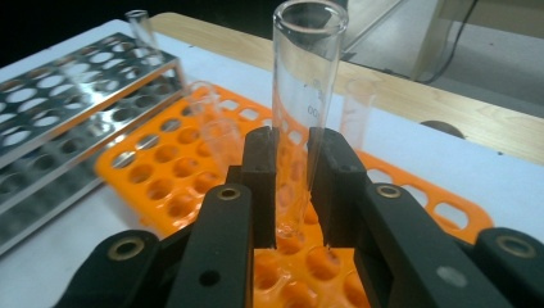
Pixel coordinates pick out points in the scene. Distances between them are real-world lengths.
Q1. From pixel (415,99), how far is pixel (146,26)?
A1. 30.0cm

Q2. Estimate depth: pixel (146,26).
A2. 22.8cm

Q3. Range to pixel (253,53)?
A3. 43.4cm

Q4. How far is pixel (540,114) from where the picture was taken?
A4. 123.5cm

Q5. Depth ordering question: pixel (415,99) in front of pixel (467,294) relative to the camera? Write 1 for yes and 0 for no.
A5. 0

